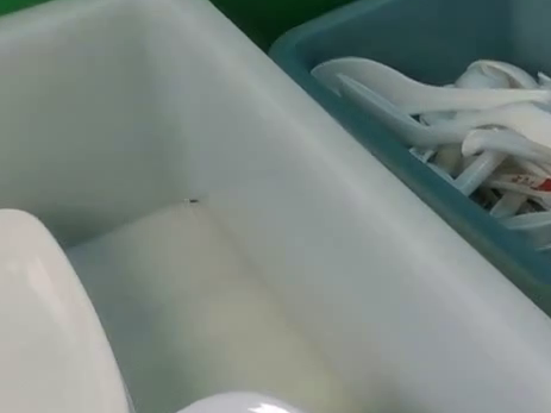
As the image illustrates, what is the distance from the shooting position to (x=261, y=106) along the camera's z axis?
0.55 meters

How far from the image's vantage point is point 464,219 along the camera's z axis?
539mm

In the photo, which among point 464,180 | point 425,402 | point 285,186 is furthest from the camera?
point 464,180

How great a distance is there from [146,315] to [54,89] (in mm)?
144

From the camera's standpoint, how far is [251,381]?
0.60 m

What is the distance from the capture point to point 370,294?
504mm

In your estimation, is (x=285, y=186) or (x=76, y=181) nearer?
(x=285, y=186)

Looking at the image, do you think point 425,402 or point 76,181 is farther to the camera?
point 76,181

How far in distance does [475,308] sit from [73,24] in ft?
1.09

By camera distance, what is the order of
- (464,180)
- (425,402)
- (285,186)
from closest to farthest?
1. (425,402)
2. (285,186)
3. (464,180)

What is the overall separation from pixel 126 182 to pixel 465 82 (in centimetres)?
22.9

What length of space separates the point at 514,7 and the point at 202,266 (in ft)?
0.97

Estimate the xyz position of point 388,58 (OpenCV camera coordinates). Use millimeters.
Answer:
(76, -101, 727)

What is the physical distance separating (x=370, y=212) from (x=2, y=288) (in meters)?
0.24

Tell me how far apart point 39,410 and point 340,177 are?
19.9cm

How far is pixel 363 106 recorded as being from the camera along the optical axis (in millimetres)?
664

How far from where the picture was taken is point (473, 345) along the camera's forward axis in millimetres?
423

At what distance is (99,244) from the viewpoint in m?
0.71

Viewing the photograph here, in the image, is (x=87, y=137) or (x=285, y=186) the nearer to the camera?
(x=285, y=186)

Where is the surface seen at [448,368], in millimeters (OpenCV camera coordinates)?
(73, 69, 452)

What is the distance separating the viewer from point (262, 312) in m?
0.64

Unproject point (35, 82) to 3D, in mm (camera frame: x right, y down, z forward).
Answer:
(-137, -72, 649)

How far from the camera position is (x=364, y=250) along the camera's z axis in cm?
49.2
